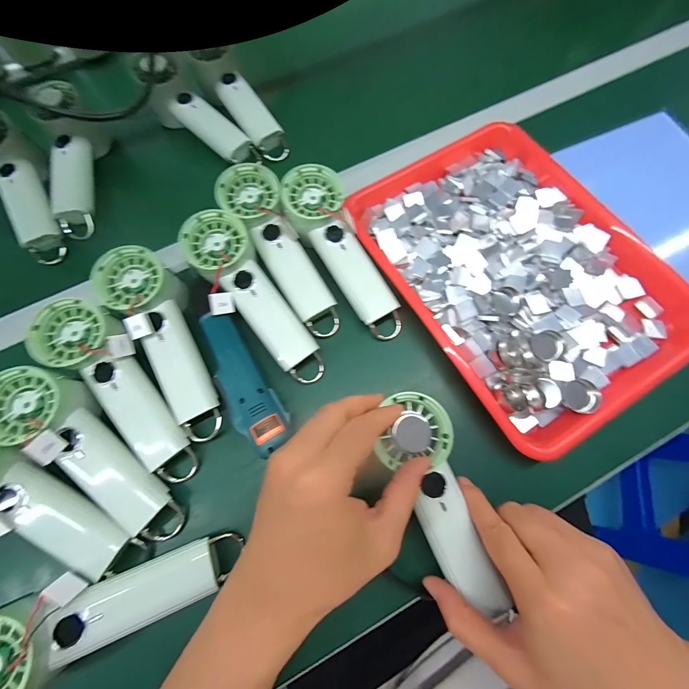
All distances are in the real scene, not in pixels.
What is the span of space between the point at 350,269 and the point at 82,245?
0.348m

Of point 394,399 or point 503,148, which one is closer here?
point 394,399

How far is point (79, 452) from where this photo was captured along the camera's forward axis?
0.260 metres

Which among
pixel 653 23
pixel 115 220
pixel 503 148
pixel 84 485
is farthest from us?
pixel 653 23

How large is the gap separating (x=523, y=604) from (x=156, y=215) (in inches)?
23.45

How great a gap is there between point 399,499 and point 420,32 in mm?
1534

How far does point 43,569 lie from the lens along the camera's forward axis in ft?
0.881

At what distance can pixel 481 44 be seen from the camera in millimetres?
1134

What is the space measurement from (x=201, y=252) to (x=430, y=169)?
285 millimetres

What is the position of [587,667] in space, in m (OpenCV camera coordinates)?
(0.132, 0.176, 0.169)

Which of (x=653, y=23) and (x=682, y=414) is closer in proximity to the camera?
(x=682, y=414)

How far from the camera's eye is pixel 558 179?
0.362 metres

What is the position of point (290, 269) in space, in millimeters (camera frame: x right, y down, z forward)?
(-57, -78, 325)

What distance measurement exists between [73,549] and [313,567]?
222 millimetres

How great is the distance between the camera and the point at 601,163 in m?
0.484

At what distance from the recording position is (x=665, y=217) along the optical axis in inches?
17.15

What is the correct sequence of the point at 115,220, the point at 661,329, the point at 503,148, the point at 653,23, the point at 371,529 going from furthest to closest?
the point at 653,23 > the point at 115,220 > the point at 503,148 > the point at 661,329 > the point at 371,529

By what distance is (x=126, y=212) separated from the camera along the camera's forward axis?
0.437 m

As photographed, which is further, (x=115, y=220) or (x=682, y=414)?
(x=115, y=220)

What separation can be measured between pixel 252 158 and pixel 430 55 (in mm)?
1204

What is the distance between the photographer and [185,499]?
286 mm

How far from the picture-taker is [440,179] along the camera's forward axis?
0.380 metres

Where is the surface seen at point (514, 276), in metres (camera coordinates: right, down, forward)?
(0.175, -0.070, 0.319)
